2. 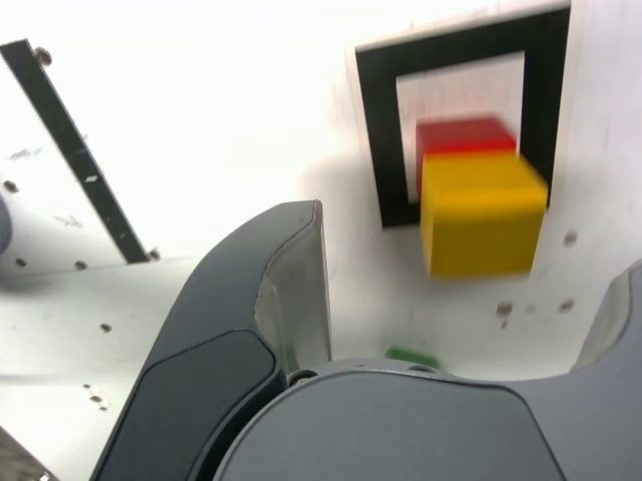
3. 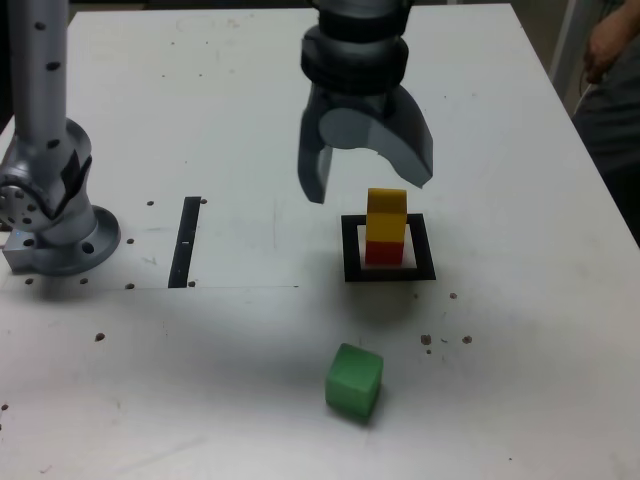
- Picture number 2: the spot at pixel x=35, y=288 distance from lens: 31.6 cm
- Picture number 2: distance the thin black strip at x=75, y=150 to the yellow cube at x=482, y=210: 23.8 cm
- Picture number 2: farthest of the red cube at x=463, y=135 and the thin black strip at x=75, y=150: The thin black strip
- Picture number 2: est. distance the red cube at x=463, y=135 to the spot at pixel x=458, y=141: 0.8 cm
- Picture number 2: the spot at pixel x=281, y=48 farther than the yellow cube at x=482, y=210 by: 5.0 cm
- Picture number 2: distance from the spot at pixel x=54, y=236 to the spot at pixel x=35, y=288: 6.5 cm
